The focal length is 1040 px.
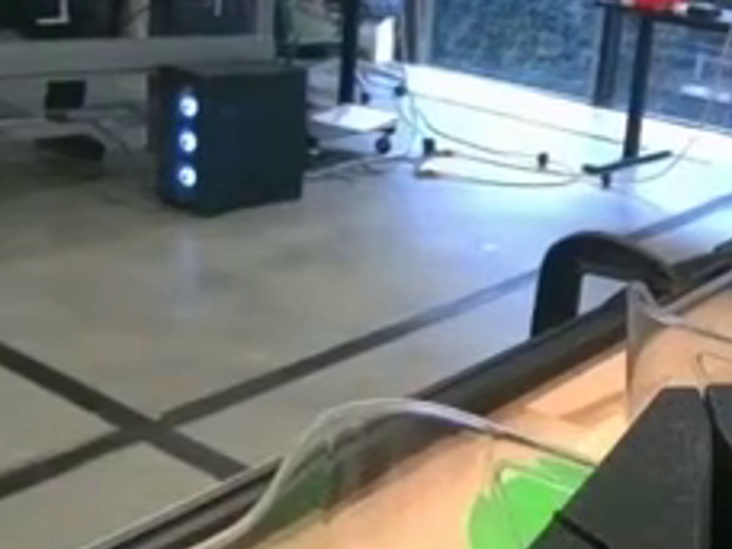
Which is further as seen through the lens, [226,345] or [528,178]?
[528,178]

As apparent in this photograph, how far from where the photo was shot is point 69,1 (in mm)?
3625

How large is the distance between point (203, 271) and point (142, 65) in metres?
0.844

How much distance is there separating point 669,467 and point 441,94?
5.565m

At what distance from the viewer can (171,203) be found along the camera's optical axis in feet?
12.680

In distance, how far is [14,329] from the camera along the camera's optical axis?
9.251 feet

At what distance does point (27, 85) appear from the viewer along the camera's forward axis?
3631mm

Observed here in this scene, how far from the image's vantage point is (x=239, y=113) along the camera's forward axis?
3.766m

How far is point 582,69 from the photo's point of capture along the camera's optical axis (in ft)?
16.624

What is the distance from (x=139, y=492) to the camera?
6.913 ft

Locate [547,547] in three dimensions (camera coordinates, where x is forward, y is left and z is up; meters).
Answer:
(0.069, -0.012, -0.018)

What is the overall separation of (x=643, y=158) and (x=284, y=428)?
9.338ft

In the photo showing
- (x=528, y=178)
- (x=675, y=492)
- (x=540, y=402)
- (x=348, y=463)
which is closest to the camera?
(x=675, y=492)

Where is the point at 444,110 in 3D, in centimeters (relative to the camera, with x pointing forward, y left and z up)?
(535.4, -41.0, 83.5)

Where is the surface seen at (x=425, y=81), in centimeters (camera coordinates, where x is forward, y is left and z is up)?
(559.8, -32.7, 102.4)

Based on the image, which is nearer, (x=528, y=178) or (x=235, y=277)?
(x=235, y=277)

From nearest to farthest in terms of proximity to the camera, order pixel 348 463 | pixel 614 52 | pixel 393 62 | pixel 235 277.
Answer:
pixel 348 463 < pixel 235 277 < pixel 614 52 < pixel 393 62

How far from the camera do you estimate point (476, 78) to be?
5464 millimetres

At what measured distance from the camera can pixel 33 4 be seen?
11.784 feet

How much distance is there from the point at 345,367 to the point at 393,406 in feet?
7.036

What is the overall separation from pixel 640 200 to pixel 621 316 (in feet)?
11.889

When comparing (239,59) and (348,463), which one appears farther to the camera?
(239,59)

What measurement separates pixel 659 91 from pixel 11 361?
324.3 cm
